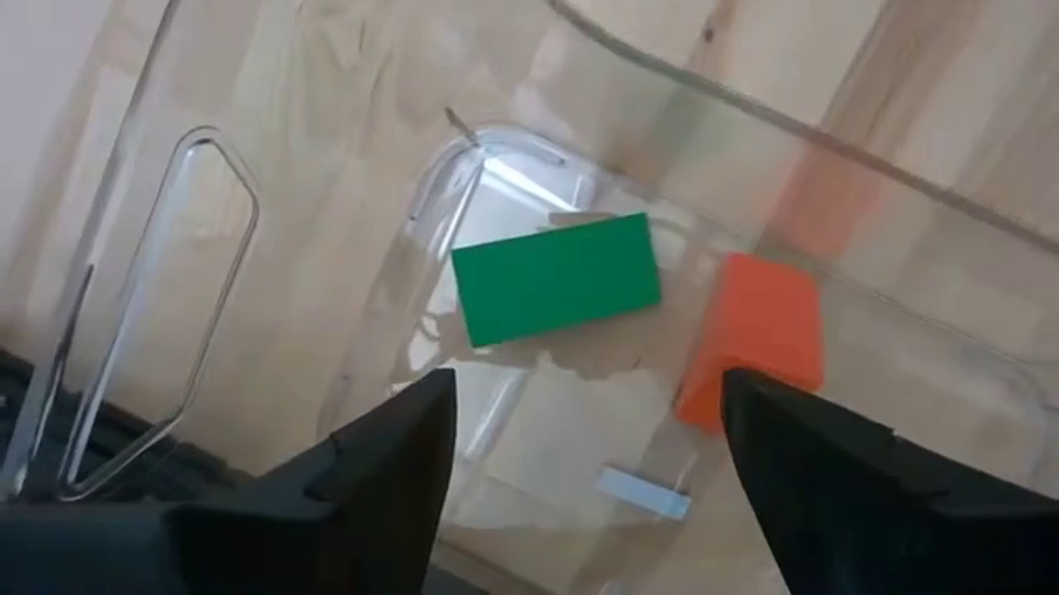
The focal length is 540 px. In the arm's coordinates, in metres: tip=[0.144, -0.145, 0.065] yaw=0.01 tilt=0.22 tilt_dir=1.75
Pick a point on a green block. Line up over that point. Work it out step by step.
Green block: at (555, 276)
Spot straight below the gripper: (572, 326)
Offset right in the image: about -0.006 m
Offset up in the image: about 0.020 m
Image right, in the arm's axes = (cos(yaw), sin(yaw)) = (cos(0.01), sin(0.01)) = (1.000, 0.010)
Image up, in the arm's axes = (-sin(yaw), cos(yaw)) = (-0.010, 1.000)
Move = offset right * image right + offset up * image up = -0.006 * (1.000, 0.010) + 0.020 * (-0.010, 1.000) = (-0.006, 0.020) m
New position = tip + move = (0.144, -0.145) + (-0.006, 0.020) = (0.138, -0.125) m
Length of the move = sqrt((-0.006)^2 + 0.020^2) = 0.021 m
Lined up before the move (within 0.02 m)? 0.021 >= 0.02, so no
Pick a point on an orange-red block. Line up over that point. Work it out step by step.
Orange-red block: at (753, 337)
Spot straight below the gripper: (572, 326)
Offset right in the image: about 0.051 m
Offset up in the image: about 0.003 m
Image right, in the arm's axes = (cos(yaw), sin(yaw)) = (cos(0.01), sin(0.01)) = (1.000, 0.010)
Image up, in the arm's axes = (-sin(yaw), cos(yaw)) = (-0.010, 1.000)
Move = offset right * image right + offset up * image up = 0.051 * (1.000, 0.010) + 0.003 * (-0.010, 1.000) = (0.051, 0.004) m
New position = tip + move = (0.144, -0.145) + (0.051, 0.004) = (0.195, -0.141) m
Length of the move = sqrt(0.051^2 + 0.004^2) = 0.051 m
Lined up before the move (within 0.02 m)? 0.051 >= 0.02, so no
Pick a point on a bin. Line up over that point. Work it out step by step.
Bin: at (495, 157)
Spot straight below the gripper: (572, 326)
Offset right in the image: about -0.025 m
Offset up in the image: about 0.059 m
Image right, in the arm's axes = (cos(yaw), sin(yaw)) = (cos(0.01), sin(0.01)) = (1.000, 0.010)
Image up, in the arm's axes = (-sin(yaw), cos(yaw)) = (-0.010, 1.000)
Move = offset right * image right + offset up * image up = -0.025 * (1.000, 0.010) + 0.059 * (-0.010, 1.000) = (-0.026, 0.059) m
New position = tip + move = (0.144, -0.145) + (-0.026, 0.059) = (0.118, -0.086) m
Length of the move = sqrt((-0.026)^2 + 0.059^2) = 0.064 m
Lined up before the move (within 0.02 m)? 0.064 >= 0.02, so no
